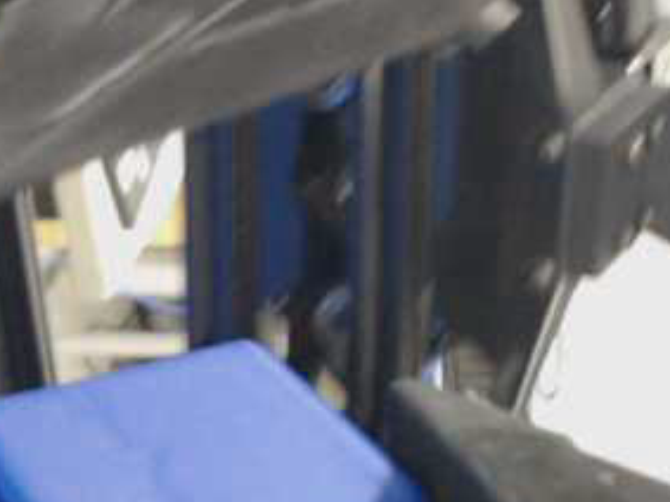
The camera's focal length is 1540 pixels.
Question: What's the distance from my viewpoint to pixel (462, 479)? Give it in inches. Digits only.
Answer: 4.9

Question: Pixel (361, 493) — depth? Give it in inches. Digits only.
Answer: 5.4

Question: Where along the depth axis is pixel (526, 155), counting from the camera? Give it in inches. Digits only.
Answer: 11.5

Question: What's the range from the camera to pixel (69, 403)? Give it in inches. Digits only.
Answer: 6.0

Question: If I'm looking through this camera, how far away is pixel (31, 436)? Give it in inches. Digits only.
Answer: 5.7

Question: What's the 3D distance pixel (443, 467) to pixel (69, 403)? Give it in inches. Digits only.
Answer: 1.6

